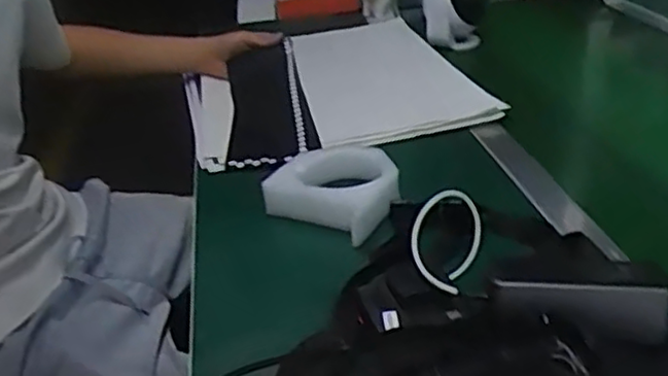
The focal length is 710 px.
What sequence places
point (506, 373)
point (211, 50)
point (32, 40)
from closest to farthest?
point (506, 373), point (32, 40), point (211, 50)

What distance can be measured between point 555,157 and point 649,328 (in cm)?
123.3

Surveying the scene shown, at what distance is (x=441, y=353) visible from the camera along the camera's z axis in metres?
0.495

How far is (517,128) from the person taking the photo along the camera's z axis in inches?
61.56

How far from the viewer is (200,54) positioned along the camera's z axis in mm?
1099

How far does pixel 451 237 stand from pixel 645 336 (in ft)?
0.755

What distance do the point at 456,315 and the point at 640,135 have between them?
1389 millimetres

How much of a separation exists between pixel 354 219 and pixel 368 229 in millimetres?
19

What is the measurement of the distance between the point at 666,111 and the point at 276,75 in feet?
3.509

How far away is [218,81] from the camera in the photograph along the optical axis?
1.131 meters

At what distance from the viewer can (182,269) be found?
86.3 centimetres

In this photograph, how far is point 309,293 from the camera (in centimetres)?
74.1

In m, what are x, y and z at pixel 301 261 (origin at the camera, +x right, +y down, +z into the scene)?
(-0.034, 0.075, 0.732)

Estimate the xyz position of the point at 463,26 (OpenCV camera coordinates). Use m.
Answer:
(0.220, -0.274, 1.205)

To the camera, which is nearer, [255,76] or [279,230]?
[279,230]

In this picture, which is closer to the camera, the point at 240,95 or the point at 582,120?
the point at 240,95

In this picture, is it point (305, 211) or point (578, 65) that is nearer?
point (305, 211)

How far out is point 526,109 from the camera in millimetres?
1528

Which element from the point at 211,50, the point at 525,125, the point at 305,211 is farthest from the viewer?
the point at 525,125

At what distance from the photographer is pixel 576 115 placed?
1.619 m

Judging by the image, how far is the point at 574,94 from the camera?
1.561 metres

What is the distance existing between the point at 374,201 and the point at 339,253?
63mm

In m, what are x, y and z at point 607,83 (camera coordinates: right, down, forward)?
(0.616, -0.234, 1.601)
